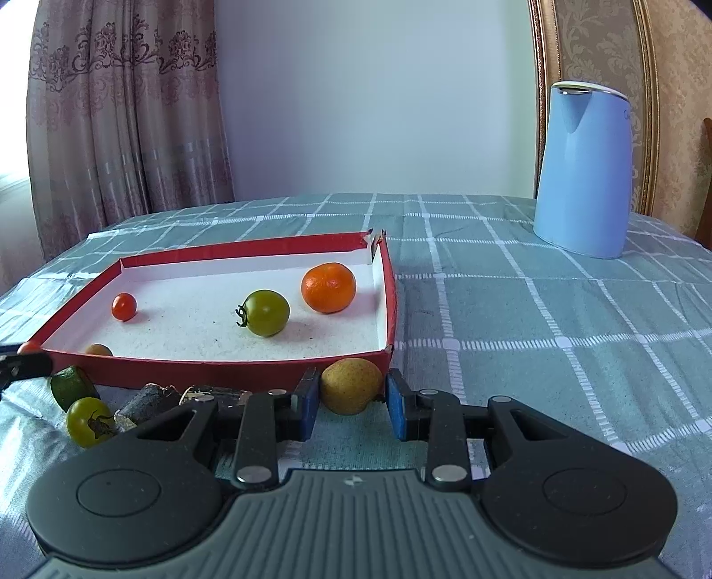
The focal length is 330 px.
Look at the small yellow-brown fruit at (350, 385): is the green tomato at (89, 421) to its left or its right in the photo?
Answer: left
vertically in the picture, does the orange at (328, 287) go down or up to reach the small yellow-brown fruit at (350, 385)?
Answer: down
Toward the orange at (328, 287), how far does the pale blue kettle at (583, 169) need to go in each camera direction: left/right, up/down, forward/back? (Unit: m)
Answer: left by 0.310 m; down by 0.153 m; back by 0.065 m
The small brown fruit at (99, 350) is the destination. Which way should the small yellow-brown fruit at (350, 385) be pushed: left or right?
Answer: left
Based on the image, is the orange at (328, 287) less than 0.075 m across?
Answer: yes
Thinking about the small yellow-brown fruit at (350, 385), would the pale blue kettle need to go farther away from the camera or closer to the camera to end up in the same spot?
Answer: closer
